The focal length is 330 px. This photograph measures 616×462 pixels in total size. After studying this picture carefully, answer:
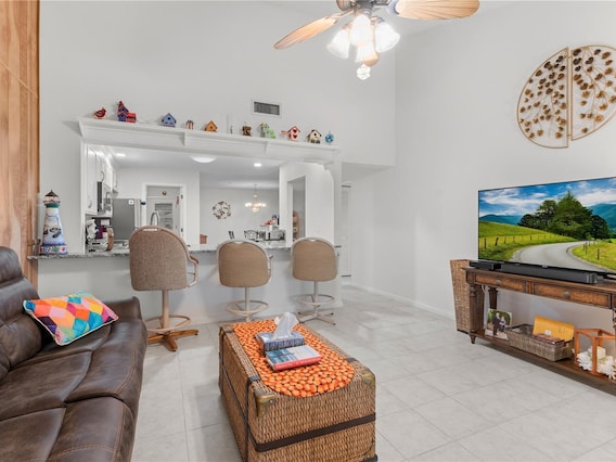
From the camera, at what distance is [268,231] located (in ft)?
14.8

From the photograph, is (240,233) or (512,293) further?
(240,233)

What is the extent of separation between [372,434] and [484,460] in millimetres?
571

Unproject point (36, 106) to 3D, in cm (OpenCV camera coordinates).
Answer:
(-258, -118, 310)

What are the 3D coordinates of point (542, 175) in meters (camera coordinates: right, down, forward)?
(2.14, -0.51, 3.04)

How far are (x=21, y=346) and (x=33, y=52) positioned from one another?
9.31 feet

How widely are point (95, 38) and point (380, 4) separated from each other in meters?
3.03

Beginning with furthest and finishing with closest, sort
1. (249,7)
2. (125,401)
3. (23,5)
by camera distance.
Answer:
(249,7) → (23,5) → (125,401)

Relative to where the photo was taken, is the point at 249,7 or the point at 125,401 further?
the point at 249,7

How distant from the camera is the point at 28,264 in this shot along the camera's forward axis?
2.95m

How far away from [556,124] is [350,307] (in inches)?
117

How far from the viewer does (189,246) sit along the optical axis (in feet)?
12.7

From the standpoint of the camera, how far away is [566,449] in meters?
1.66

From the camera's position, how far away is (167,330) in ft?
9.79

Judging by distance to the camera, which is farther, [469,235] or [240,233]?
[240,233]

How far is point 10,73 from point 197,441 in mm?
3047

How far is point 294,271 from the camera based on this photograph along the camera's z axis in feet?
11.9

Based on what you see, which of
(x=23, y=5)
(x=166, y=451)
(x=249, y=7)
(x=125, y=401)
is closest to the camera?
(x=125, y=401)

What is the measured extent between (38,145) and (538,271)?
4.58 meters

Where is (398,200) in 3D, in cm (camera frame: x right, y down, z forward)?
(129, -44, 472)

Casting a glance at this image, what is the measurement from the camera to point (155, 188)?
3.81 metres

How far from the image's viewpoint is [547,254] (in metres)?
2.68

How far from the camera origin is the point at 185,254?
2.93 meters
